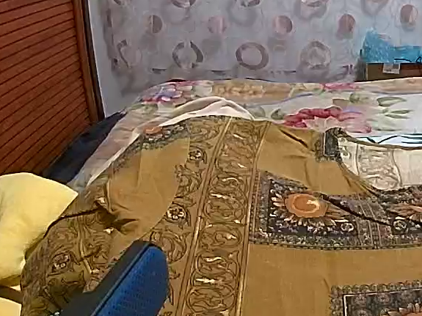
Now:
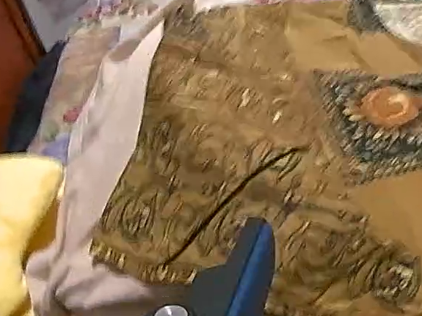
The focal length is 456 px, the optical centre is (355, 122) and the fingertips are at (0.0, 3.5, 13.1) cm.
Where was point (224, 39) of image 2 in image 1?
[208, 135]
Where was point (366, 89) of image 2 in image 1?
[295, 191]
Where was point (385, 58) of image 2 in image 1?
[329, 180]
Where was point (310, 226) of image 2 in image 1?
[207, 259]
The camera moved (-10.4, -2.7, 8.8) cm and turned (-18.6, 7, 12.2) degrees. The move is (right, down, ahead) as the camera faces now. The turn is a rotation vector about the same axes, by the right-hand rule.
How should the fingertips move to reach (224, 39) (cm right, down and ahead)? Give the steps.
Match in image 1: (208, 135)
Lens distortion: small
With the camera's turn undone = (208, 135) rotated by (18.6, -7, -12.2) degrees = (127, 21)
Disparity in x = 127 - 224 = -97 px
Pixels from centre = 127 - 355 = -228 px
Depth = (focal length · move right - pixels from centre · move ahead) / disparity = (456 · (-10.4) - (-228) · 8.8) / (-97) = (-4742.4 - (-2006.4)) / (-97) = -2736 / (-97) = 28.2 cm
Right of the camera ≈ -8.4 cm
Down from the camera ≈ -5.3 cm
From the fingertips = (right, down, depth) - fingertips = (-8.4, -5.3, 28.2) - (0.0, 3.5, 13.1) = (-8.4, -8.8, 15.1) cm
Would the fingertips close on that exact spot? no
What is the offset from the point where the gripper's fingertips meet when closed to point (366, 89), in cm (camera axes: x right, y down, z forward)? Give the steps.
Match in image 1: (295, 191)
Lens distortion: small
With the camera's turn undone = (295, 191) rotated by (18.6, -7, -12.2) degrees = (238, 60)
Disparity in x = 238 - 366 = -128 px
Pixels from centre = 238 - 355 = -117 px
Depth = (focal length · move right - pixels from centre · move ahead) / disparity = (456 · (-10.4) - (-117) · 8.8) / (-128) = (-4742.4 - (-1029.6)) / (-128) = -3712.8 / (-128) = 29.0 cm
Right of the camera = (x - centre x) · depth / focal length = (366 - 355) · 29.0 / 456 = 0.7 cm
Down from the camera = (y - centre y) · depth / focal length = (89 - 122) · 29.0 / 456 = -2.1 cm
From the fingertips = (right, down, depth) - fingertips = (0.7, -2.1, 29.0) - (0.0, 3.5, 13.1) = (0.7, -5.6, 15.9) cm
Would the fingertips close on that exact spot? no
